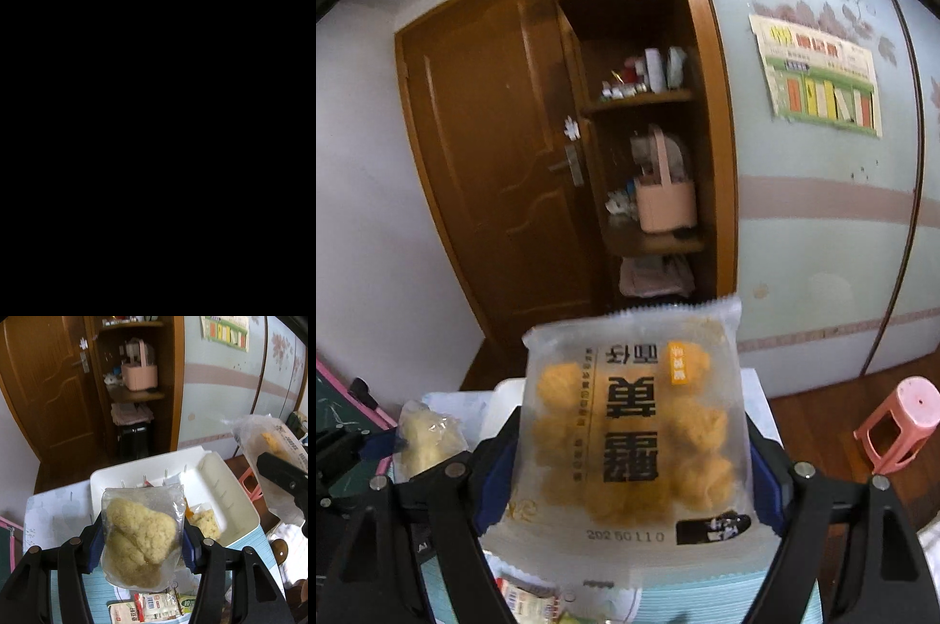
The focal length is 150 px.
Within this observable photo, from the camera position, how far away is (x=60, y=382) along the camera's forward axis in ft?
2.828

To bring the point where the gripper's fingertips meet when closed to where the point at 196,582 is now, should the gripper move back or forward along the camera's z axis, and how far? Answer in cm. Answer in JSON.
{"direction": "forward", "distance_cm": 10.6}

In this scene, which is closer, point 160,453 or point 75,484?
point 75,484

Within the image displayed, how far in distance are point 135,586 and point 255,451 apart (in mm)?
137

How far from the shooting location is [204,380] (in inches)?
26.68

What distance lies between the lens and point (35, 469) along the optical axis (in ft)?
3.834

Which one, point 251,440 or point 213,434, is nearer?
point 251,440

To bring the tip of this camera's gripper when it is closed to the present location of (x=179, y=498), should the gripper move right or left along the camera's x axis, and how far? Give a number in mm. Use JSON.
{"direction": "right", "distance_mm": 30}

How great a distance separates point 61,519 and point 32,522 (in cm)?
11.4

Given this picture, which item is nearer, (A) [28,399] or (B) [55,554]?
(B) [55,554]

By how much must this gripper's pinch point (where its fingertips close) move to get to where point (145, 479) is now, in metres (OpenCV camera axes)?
(-0.010, -0.015, 0.259)

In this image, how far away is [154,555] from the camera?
0.263 feet

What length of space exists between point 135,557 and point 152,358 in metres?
0.883

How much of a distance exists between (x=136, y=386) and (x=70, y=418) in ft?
2.564

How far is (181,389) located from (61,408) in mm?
1044

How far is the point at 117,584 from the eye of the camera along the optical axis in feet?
0.270

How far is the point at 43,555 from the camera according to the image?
0.054 meters

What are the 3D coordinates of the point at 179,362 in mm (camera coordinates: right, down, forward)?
(136, -505, 545)

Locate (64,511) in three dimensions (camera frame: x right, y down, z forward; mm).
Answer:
(-246, 114, 337)

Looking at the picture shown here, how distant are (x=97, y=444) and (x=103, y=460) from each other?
0.829 ft

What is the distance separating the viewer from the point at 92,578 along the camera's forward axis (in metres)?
0.233

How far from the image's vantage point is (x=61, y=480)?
3.958ft

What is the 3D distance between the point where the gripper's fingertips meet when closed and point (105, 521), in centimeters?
4.2

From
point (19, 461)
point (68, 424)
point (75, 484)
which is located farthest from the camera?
point (68, 424)

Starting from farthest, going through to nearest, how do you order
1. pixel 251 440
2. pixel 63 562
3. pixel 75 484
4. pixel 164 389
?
pixel 164 389
pixel 75 484
pixel 251 440
pixel 63 562

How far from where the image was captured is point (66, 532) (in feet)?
0.981

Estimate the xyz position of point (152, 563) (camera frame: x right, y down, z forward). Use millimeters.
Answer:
(0, 60, 80)
